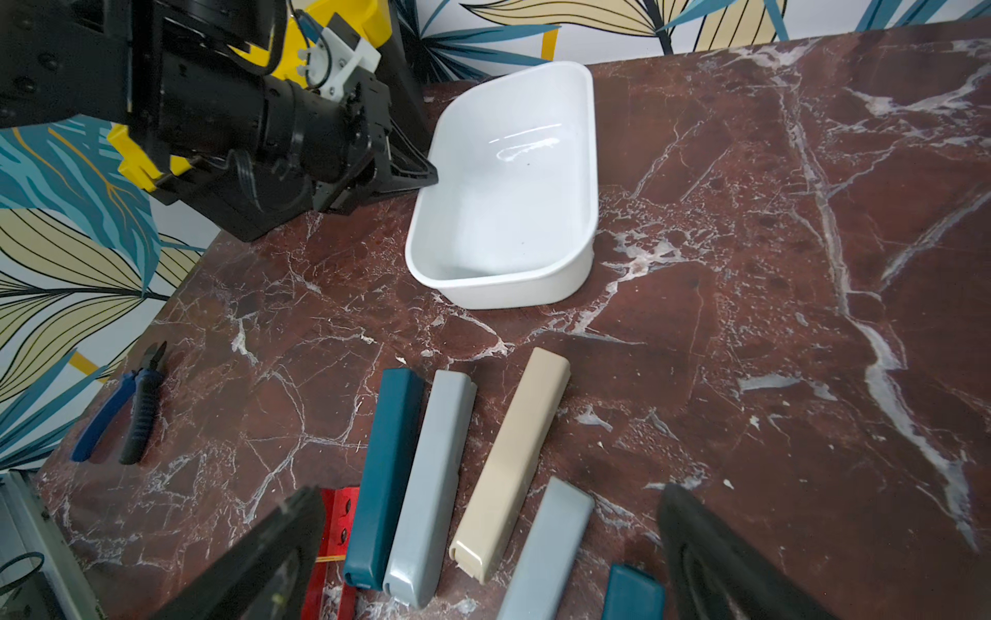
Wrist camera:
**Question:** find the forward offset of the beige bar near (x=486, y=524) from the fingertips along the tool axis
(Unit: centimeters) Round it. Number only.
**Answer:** 8

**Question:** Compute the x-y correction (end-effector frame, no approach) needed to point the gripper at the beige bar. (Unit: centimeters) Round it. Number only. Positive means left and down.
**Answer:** [+0, +12]

